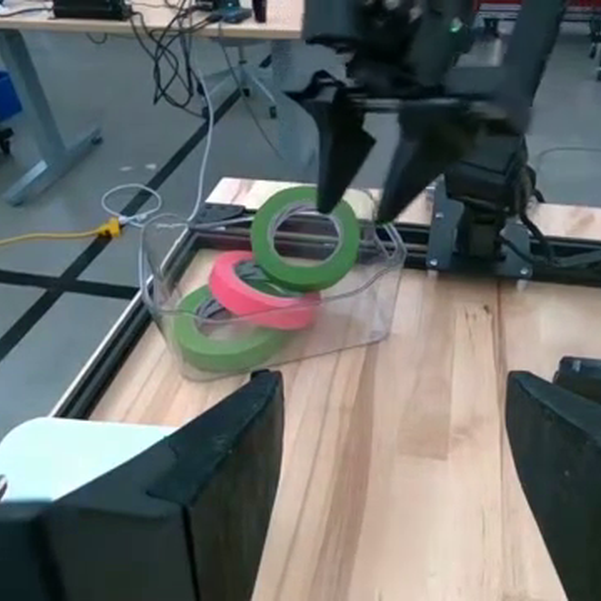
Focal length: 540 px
Operator: Compute the distance between the fingertips and the red tape roll.
Robot: From the fingertips, the distance to the red tape roll comes to 17.4 inches.
